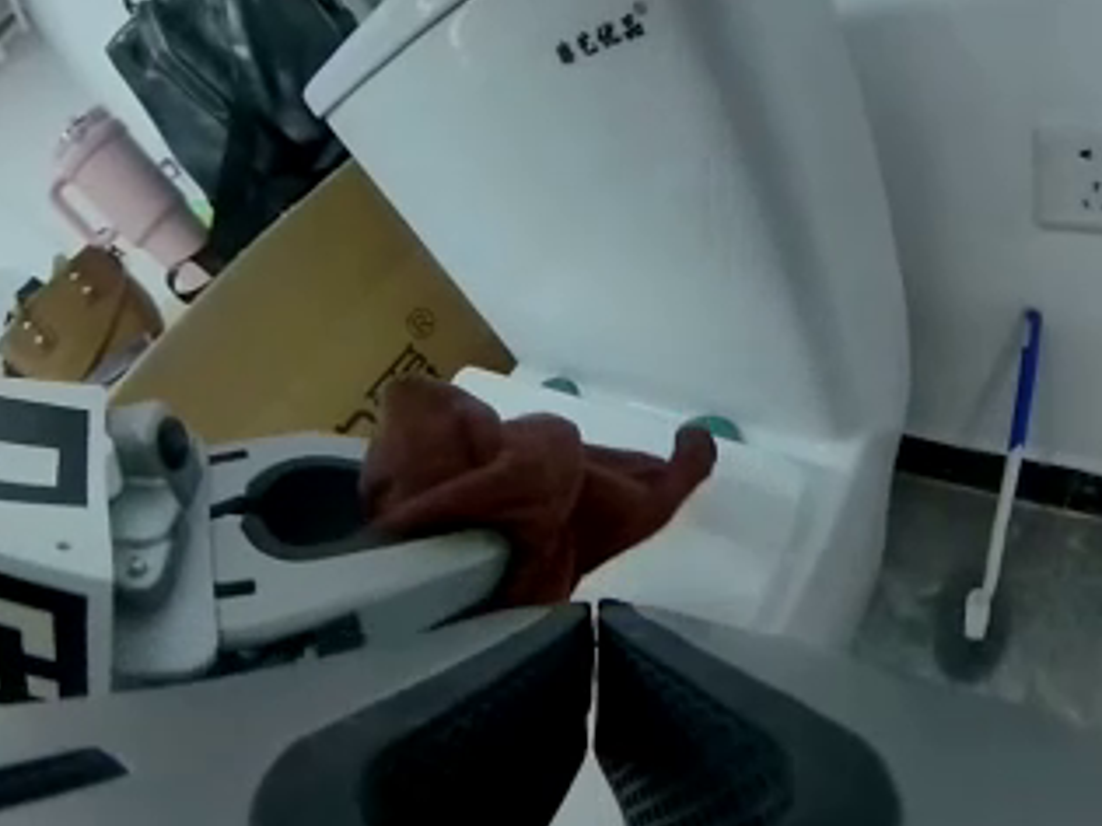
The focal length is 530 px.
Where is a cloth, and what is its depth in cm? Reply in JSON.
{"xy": [512, 484], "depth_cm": 16.8}
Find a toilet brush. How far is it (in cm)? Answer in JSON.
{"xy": [1030, 383], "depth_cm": 38.4}
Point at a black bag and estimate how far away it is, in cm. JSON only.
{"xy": [232, 8], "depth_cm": 42.0}
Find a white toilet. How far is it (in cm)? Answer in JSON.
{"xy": [669, 134], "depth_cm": 20.8}
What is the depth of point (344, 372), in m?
0.522
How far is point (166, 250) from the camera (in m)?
0.514
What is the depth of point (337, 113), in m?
0.352
